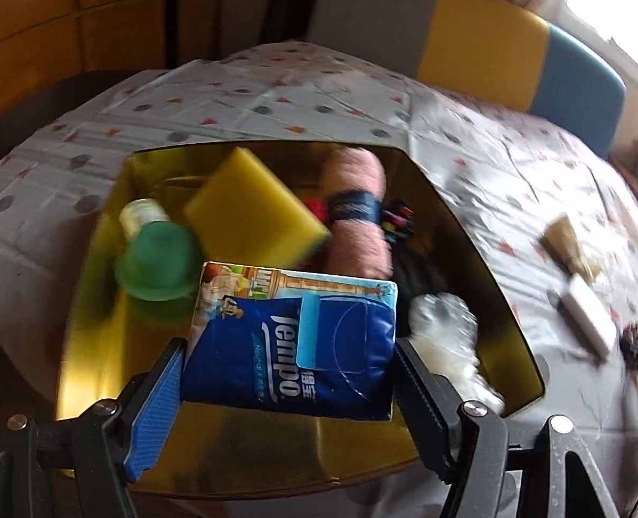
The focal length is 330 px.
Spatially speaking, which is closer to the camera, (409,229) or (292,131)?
(409,229)

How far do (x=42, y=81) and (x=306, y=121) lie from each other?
718 mm

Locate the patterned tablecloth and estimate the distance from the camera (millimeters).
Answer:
[243, 95], 490 millimeters

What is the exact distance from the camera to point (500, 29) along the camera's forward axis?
2.313ft

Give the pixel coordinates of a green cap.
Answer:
[158,265]

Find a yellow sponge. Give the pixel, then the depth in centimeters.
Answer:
[248, 201], 20.9 centimeters

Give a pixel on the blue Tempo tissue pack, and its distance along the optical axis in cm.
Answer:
(296,350), 9.7 cm

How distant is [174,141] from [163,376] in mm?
367

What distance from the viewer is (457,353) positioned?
0.569 ft

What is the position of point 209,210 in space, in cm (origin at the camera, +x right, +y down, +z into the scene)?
(-8.0, -3.5, 22.8)

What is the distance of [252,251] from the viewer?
0.19 meters

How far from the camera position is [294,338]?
3.88 inches

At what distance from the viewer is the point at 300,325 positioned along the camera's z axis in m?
0.10

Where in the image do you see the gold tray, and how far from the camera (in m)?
(502, 338), 0.203 m

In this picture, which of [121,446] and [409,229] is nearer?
[121,446]

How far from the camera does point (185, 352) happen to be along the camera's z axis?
0.321 ft

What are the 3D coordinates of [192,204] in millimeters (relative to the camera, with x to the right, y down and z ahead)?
(-99, -43, 242)

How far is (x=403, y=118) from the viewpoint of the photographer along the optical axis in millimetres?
527

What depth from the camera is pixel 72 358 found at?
0.13 metres

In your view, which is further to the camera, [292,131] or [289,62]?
[289,62]

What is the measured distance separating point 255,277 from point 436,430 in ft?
0.24

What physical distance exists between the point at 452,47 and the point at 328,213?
0.91m

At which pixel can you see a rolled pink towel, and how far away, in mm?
(357, 206), 237 mm
